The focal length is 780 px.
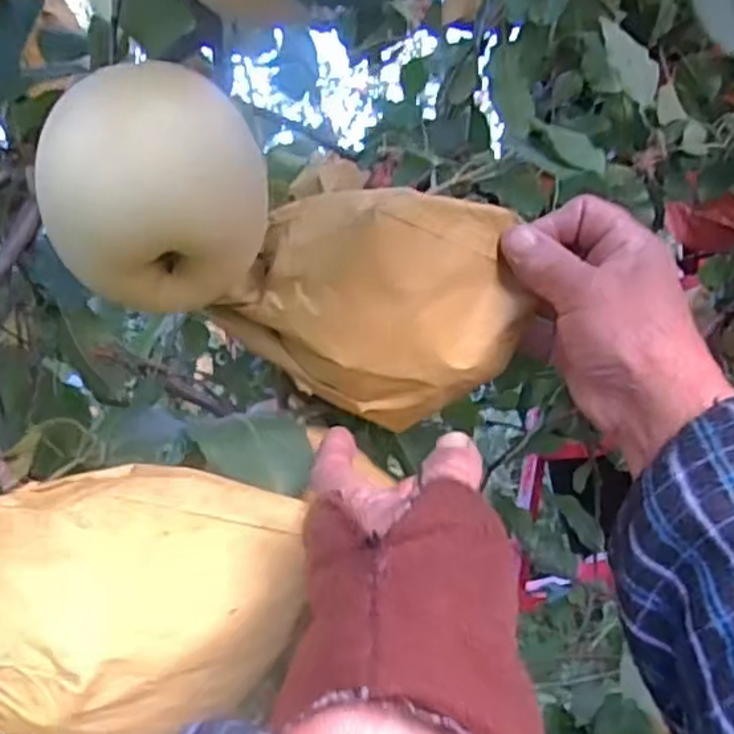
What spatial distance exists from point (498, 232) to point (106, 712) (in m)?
0.236

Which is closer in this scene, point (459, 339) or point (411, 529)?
point (411, 529)

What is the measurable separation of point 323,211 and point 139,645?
0.600 feet

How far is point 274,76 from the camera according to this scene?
33.82 inches

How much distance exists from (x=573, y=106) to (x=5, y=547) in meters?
0.638

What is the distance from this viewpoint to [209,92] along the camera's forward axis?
0.265 m

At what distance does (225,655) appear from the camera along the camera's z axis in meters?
0.257

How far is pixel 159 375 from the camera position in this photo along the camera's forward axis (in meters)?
0.690

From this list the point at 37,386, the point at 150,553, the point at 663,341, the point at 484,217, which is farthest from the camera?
the point at 37,386

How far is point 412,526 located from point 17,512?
11.5 centimetres

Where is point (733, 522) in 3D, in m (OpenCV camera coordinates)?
(0.107, 0.045, 0.227)

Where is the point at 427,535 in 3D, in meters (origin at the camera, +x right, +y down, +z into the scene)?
(0.016, 0.046, 0.211)

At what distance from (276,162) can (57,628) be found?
710 mm

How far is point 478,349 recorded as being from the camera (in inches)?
13.27

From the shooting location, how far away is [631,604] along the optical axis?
255 mm

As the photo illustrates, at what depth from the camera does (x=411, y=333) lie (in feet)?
1.041

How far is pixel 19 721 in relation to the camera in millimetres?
230

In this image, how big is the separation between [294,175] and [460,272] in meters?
0.574

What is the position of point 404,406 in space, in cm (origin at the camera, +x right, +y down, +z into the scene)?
(1.7, 1.7, 34.2)

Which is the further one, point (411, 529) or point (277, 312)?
point (277, 312)

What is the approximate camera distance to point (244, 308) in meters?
0.313

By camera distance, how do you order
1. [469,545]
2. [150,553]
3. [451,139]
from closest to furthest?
[469,545] → [150,553] → [451,139]
